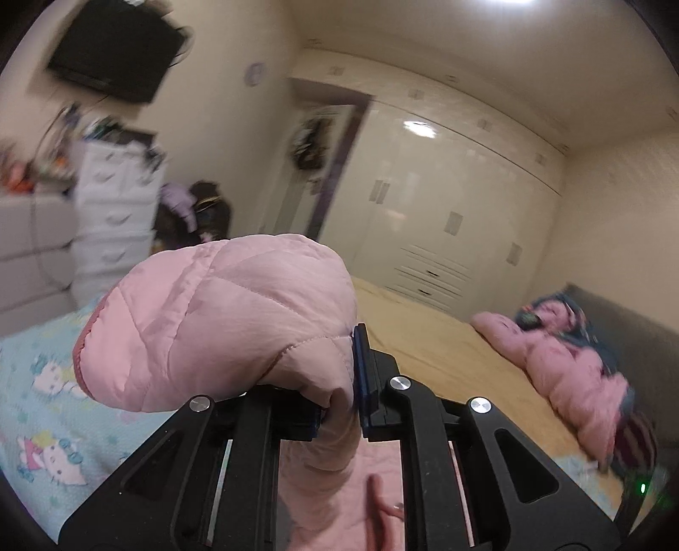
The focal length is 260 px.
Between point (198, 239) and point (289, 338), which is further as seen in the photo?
point (198, 239)

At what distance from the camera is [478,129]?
216.5 cm

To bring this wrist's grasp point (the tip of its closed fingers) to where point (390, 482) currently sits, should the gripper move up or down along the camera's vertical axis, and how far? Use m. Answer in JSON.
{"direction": "down", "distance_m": 0.311}

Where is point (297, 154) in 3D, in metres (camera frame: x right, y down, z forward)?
(-0.484, -1.336, 2.806)

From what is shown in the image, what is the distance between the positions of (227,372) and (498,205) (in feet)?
9.409

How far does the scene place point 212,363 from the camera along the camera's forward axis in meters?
0.074

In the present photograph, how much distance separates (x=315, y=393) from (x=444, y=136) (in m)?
2.792

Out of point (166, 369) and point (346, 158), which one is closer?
point (166, 369)

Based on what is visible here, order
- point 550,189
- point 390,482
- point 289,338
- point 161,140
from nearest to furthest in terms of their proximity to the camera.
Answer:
1. point 289,338
2. point 390,482
3. point 161,140
4. point 550,189

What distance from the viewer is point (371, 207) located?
2488 mm

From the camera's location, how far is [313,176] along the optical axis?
277.2cm

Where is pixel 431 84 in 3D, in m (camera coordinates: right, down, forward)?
(0.980, -1.972, 2.145)

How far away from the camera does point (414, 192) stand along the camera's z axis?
240.4cm

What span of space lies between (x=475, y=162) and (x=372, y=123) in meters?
1.120

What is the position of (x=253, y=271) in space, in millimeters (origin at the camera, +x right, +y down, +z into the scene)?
(-34, 1, 100)

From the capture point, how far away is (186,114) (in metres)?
1.382

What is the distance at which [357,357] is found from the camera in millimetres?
89

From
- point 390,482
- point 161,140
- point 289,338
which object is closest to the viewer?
point 289,338

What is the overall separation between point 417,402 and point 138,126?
5.909 ft

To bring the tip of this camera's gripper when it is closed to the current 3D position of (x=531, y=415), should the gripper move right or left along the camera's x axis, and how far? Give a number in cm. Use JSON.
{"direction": "right", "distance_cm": 71.6}

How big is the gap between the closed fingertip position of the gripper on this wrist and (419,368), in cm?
78.4

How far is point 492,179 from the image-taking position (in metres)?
2.250

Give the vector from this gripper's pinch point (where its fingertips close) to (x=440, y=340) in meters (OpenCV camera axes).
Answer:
(0.476, 0.301, 1.008)

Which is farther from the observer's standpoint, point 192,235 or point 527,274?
point 527,274

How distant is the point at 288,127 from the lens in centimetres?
294.3

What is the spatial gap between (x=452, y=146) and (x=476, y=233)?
927 millimetres

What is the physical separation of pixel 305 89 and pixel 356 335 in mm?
3281
